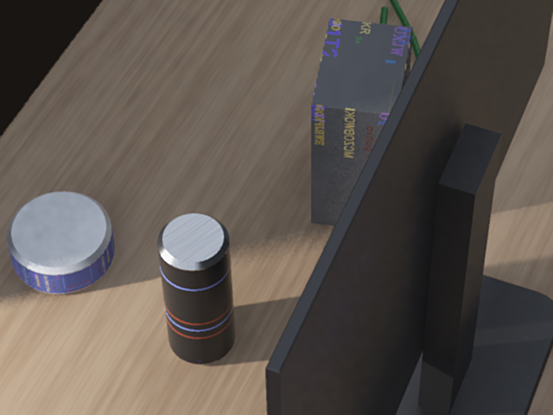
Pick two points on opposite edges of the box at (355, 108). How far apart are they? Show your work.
Physical span ≈ 17.5 cm
Opposite edges: (331, 225), (374, 23)
Apparent span = √((374 - 331)² + (225 - 23)²) = 207 px
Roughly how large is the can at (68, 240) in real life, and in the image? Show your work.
Physical span ≈ 8.4 cm
Opposite edges: (9, 253), (112, 232)
Apparent span = √((112 - 9)² + (253 - 232)²) = 105 px
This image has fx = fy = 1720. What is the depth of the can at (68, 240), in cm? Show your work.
Depth = focal length × physical span / apparent span = 1720 × 8.4 / 105 = 137.6 cm
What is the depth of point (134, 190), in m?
1.464
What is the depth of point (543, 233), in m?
1.429
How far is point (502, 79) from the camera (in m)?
1.244
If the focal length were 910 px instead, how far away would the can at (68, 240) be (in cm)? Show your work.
Depth = focal length × physical span / apparent span = 910 × 8.4 / 105 = 72.8 cm
